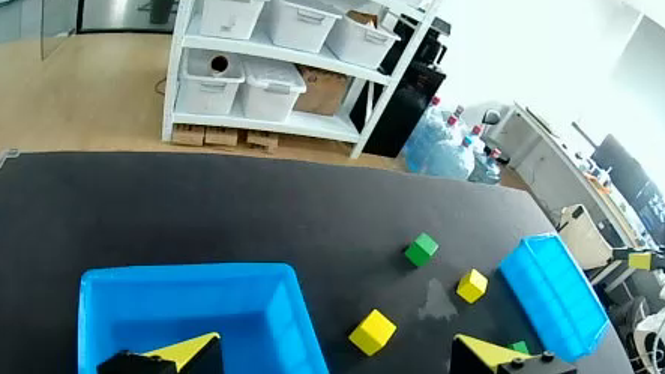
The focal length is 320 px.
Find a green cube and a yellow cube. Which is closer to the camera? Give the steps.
Green cube: pixel (422, 248), depth ~ 40.5 cm
Yellow cube: pixel (376, 329), depth ~ 29.4 cm
Comparison: 29.4 < 40.5
Closer: yellow cube
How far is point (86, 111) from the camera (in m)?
1.282
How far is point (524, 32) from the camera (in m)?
2.089
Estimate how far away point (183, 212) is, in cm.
32.6
